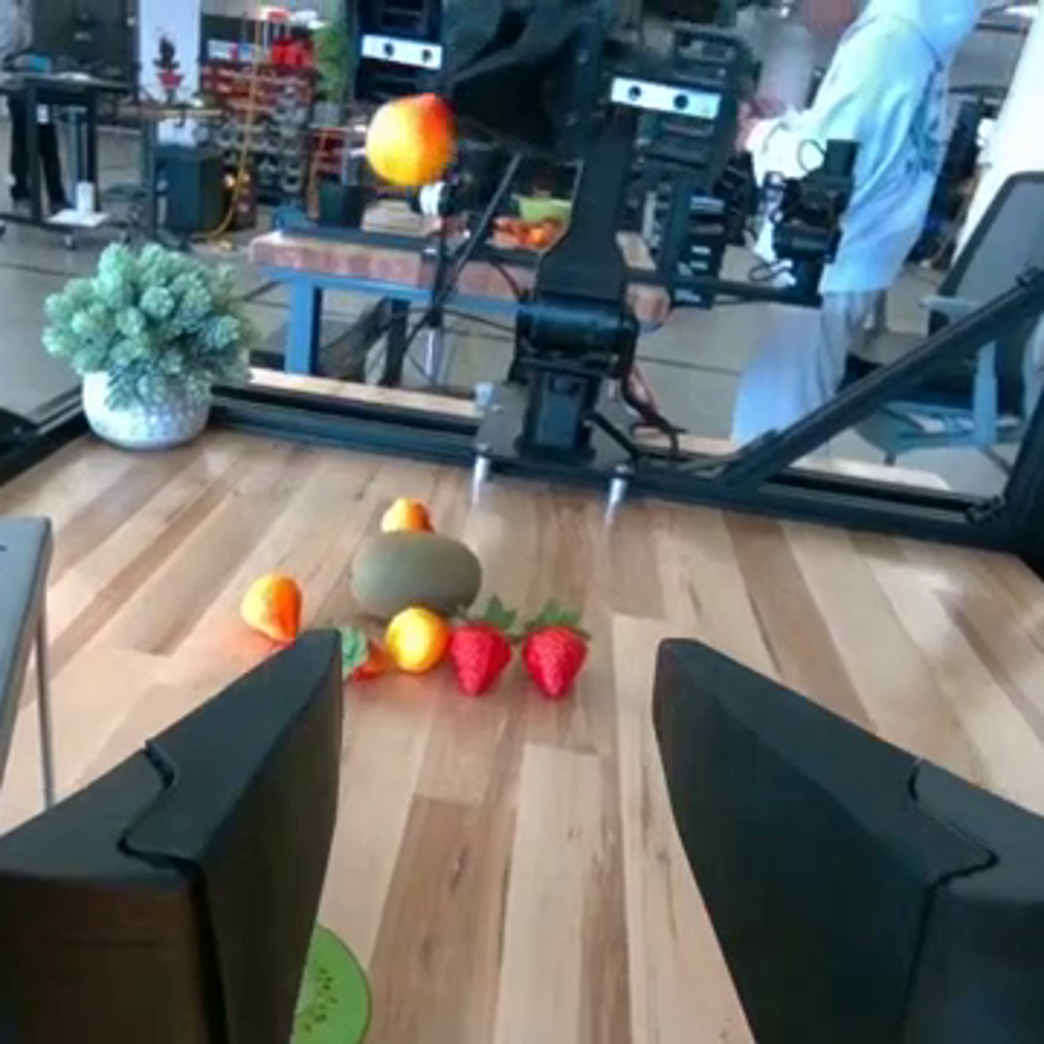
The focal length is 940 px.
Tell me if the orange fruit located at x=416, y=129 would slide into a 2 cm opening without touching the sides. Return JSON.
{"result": false}
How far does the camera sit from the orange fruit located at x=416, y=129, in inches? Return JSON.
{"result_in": 13.1}
